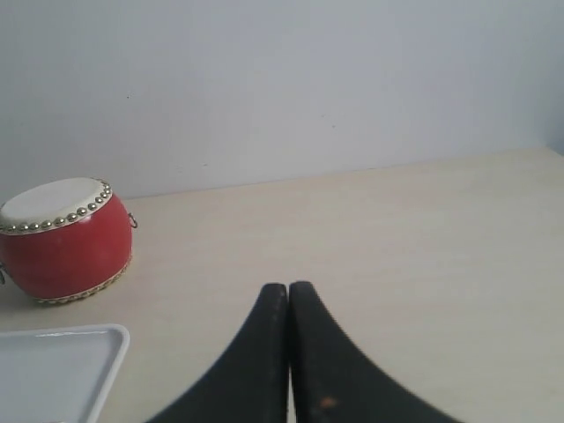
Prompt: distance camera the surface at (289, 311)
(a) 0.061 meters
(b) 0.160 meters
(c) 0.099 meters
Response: c

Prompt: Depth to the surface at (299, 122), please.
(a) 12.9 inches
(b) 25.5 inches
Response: b

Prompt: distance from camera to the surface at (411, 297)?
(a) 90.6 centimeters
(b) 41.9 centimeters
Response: b

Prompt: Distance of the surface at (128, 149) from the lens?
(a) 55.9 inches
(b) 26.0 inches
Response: b

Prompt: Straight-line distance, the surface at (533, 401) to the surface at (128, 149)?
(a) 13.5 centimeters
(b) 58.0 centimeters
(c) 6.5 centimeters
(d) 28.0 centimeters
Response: b

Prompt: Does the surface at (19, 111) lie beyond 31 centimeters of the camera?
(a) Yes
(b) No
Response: a

